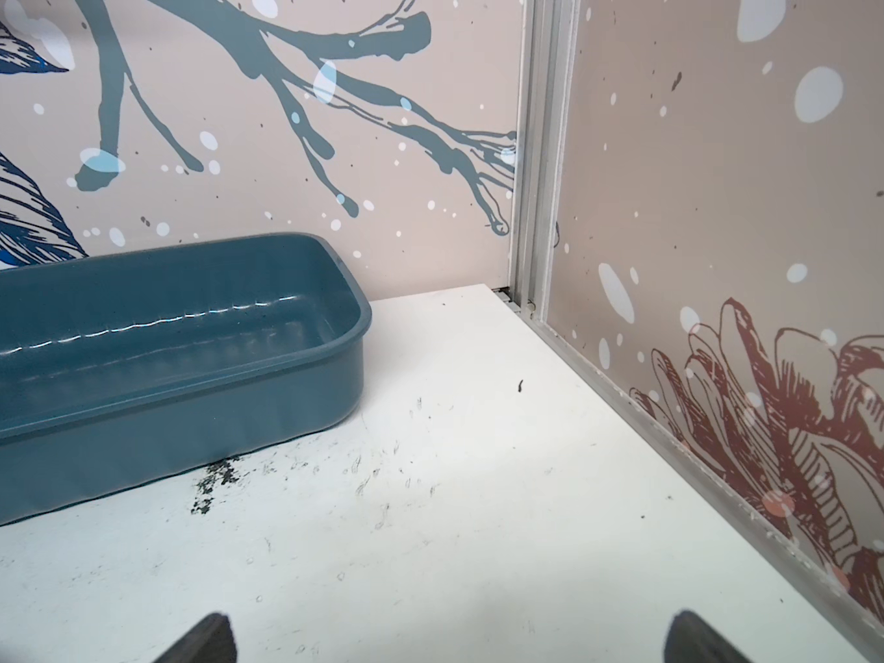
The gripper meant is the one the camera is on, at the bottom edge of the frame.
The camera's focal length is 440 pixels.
Q: tool tip to the dark teal-blue rectangular plastic bin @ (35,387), distance please
Answer in centimeters. Reply in plain English.
A: Distance from the fingertips to the dark teal-blue rectangular plastic bin: 42.9 centimeters.
